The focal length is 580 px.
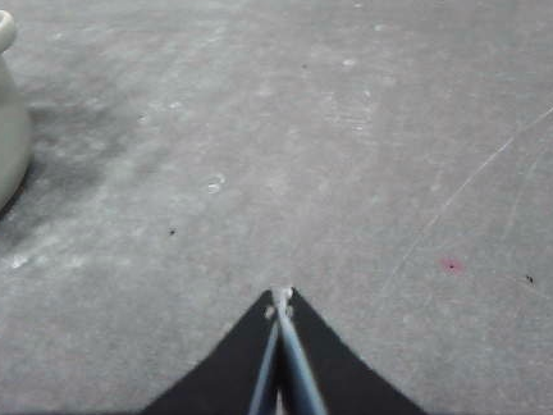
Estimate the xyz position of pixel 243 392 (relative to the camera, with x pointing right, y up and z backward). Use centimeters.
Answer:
(-0.5, -2.7, -8.5)

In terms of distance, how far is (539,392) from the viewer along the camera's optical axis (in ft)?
0.77

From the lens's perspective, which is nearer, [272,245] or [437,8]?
[272,245]

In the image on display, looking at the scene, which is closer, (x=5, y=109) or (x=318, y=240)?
(x=318, y=240)

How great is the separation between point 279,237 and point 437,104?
18.4 centimetres

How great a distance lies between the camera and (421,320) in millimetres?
271

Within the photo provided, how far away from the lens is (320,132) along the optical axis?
0.42 m

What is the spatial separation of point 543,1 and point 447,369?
471 mm

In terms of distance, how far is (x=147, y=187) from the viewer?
381 mm

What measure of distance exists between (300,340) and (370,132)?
323 mm

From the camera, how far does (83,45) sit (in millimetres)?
601

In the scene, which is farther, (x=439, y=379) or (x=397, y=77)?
(x=397, y=77)

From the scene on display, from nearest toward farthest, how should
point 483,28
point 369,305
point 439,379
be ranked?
1. point 439,379
2. point 369,305
3. point 483,28

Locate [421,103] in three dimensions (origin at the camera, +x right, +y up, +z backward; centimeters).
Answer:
(11.0, 7.9, -43.6)

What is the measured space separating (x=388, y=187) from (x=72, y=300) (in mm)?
193

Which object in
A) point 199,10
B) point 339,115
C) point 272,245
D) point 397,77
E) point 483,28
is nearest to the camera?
point 272,245

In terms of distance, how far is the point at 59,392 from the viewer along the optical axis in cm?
25.9

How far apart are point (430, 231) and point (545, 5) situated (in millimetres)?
373

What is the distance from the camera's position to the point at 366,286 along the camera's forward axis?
292mm

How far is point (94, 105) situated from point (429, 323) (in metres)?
0.34

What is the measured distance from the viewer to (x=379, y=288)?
289 millimetres

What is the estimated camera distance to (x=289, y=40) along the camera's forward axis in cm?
56.2

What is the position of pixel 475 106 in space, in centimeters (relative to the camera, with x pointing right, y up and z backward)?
(14.6, 7.4, -42.3)
